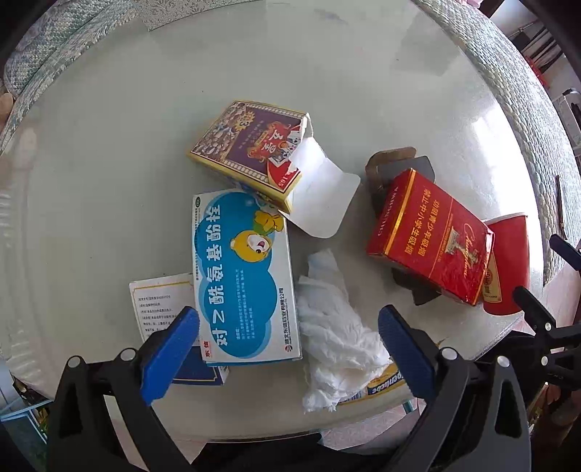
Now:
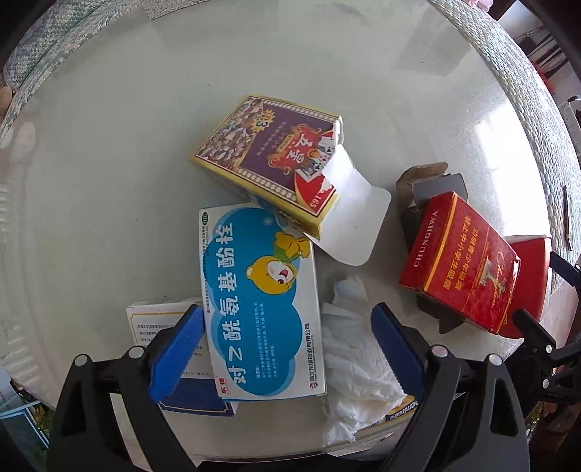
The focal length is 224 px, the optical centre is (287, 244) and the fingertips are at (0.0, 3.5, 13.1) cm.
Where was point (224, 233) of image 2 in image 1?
[213, 213]
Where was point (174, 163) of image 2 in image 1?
[173, 160]
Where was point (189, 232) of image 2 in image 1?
[184, 217]
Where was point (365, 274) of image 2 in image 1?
[340, 250]
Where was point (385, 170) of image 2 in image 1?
[362, 160]
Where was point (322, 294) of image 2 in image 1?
[297, 265]
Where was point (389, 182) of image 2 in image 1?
[361, 169]
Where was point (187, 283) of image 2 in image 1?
[182, 261]
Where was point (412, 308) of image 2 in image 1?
[390, 285]
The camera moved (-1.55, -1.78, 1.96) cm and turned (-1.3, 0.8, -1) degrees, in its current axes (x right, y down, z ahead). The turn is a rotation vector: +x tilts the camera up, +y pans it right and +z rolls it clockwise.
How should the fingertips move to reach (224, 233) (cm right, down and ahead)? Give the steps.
Match in image 1: (213, 213)
Lens distortion: small
With the camera's turn undone = (213, 213) rotated by (1.3, -0.8, 1) degrees = (210, 206)
Disparity in y = 206 − 233 = -27 px
Pixels from centre = 206 − 244 = -38 px
Depth = (focal length × move down − pixels from centre × move ahead) ÷ disparity = (224 × (-1.78) − (-38) × 1.96) ÷ (-27) = (-398.72 − (-74.48)) ÷ (-27) = -324.24 ÷ (-27) = 12.0 cm
Right of the camera = (x − centre x) × depth ÷ focal length = (224 − 287) × 12.0 ÷ 224 = -3.4 cm
Down from the camera = (y − centre y) × depth ÷ focal length = (233 − 244) × 12.0 ÷ 224 = -0.6 cm
Offset = (right, down, depth) − fingertips = (-3.4, -0.6, 12.0) − (0.0, 3.5, 13.1) = (-3.4, -4.1, -1.1) cm
Is that point where the fingertips would close? no
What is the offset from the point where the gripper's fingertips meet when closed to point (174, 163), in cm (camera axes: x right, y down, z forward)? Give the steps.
Match in image 1: (173, 160)
Lens distortion: too large to triangulate
Depth ≈ 13.8 cm
Right of the camera ≈ -8.1 cm
Down from the camera ≈ -5.8 cm
Offset = (right, down, depth) − fingertips = (-8.1, -5.8, 13.8) − (0.0, 3.5, 13.1) = (-8.1, -9.3, 0.7) cm
Is that point where the fingertips would close? no
